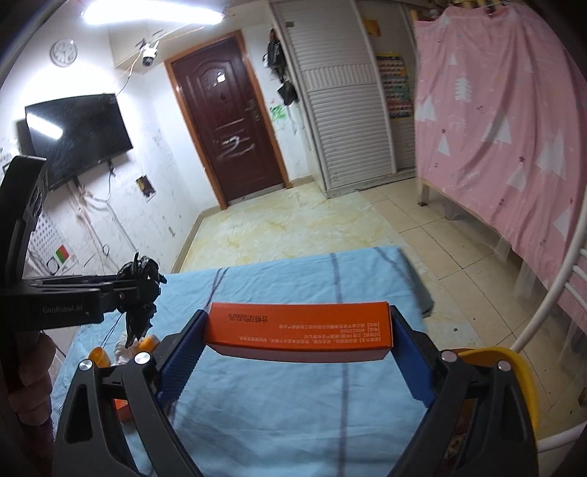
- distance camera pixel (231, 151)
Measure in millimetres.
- 2327 millimetres.
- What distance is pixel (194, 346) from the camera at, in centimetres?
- 9.0 centimetres.
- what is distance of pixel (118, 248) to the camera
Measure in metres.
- 1.123 metres.
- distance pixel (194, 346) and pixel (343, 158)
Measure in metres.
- 2.094 metres.
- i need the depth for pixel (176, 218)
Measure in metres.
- 2.018 metres.
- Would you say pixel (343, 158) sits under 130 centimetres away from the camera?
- No.
